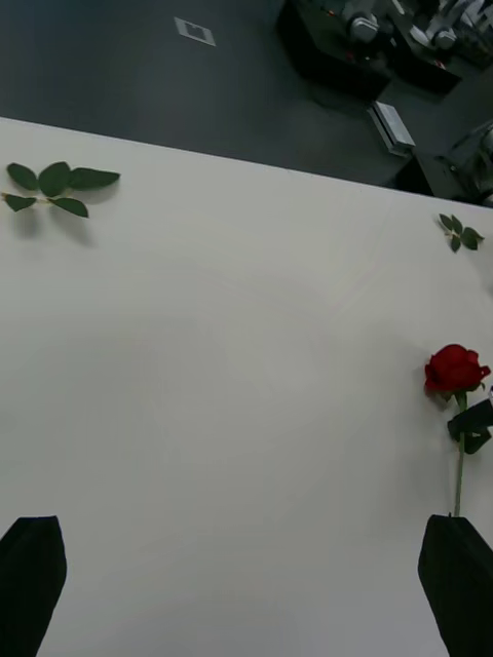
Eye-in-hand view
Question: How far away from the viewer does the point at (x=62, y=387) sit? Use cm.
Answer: Roughly 36.9 cm from the viewpoint.

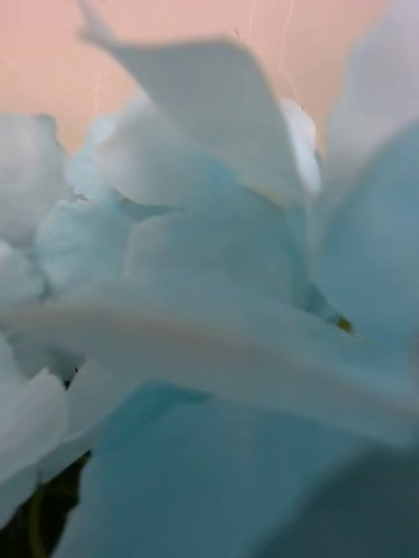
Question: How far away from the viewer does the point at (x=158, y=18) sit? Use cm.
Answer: Roughly 9.9 cm from the viewpoint.

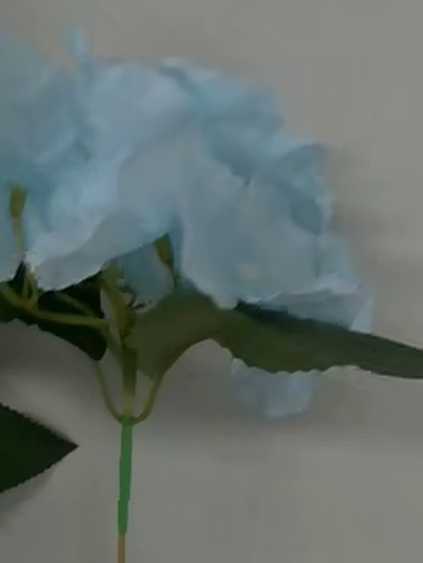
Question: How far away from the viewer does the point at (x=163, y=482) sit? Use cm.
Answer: Roughly 28.3 cm from the viewpoint.

